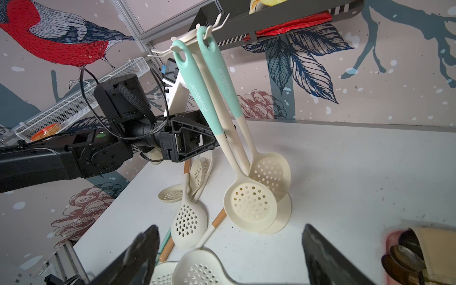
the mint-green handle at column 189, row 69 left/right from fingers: left: 4.4cm
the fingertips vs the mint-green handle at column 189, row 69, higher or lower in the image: lower
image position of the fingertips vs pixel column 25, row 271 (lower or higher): higher
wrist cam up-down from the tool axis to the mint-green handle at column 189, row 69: up: 7.5cm
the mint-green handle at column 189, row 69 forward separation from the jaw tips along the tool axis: 12.2cm
